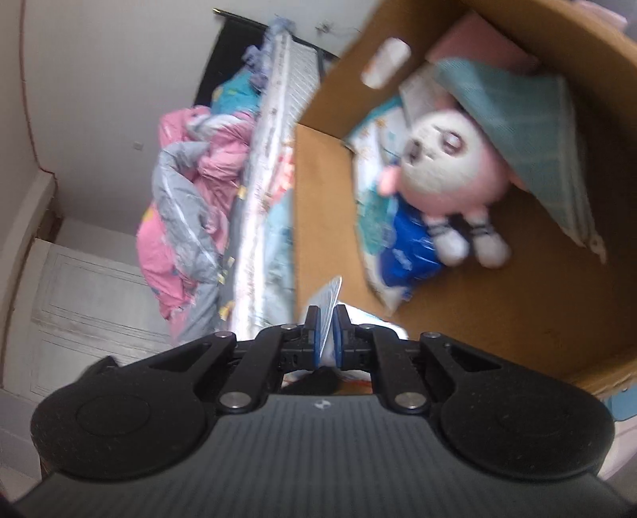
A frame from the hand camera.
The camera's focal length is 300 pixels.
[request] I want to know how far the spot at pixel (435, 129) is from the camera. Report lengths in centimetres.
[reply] It's roughly 20.2 centimetres from the lens.
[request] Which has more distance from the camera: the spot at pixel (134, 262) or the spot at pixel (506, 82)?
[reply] The spot at pixel (134, 262), by depth.
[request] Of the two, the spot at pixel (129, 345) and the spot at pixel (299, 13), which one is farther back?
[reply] The spot at pixel (129, 345) lies farther out.
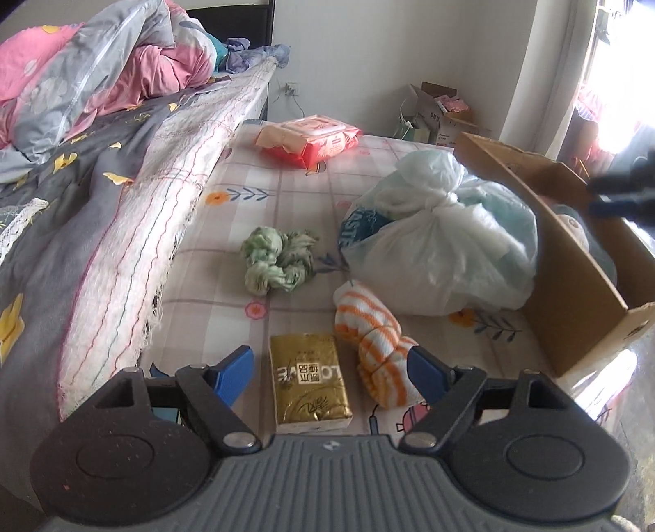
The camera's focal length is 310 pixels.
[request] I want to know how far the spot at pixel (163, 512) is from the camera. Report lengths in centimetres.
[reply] It's roughly 3.4 centimetres from the lens.
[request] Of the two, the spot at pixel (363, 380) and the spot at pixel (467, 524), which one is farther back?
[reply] The spot at pixel (363, 380) lies farther out.
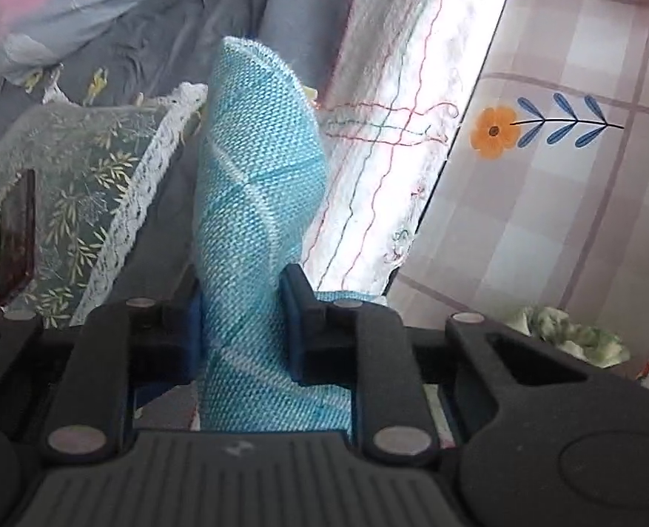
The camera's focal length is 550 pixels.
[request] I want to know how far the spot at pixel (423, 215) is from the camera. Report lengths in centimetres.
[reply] It's roughly 35.4 centimetres from the lens.
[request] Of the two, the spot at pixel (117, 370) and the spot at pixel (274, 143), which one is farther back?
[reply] The spot at pixel (274, 143) lies farther out.
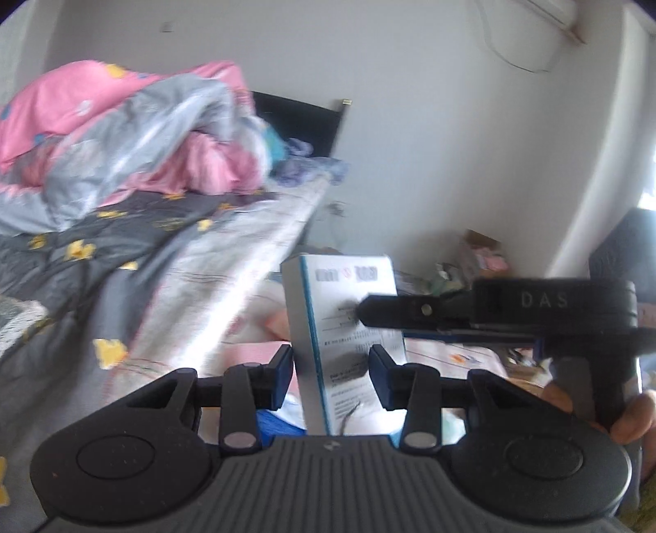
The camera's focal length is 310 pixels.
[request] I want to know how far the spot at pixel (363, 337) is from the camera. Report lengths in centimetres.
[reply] It's roughly 15.2 centimetres from the lens.
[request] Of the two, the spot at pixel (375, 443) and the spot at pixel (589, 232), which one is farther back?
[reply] The spot at pixel (589, 232) lies farther out.
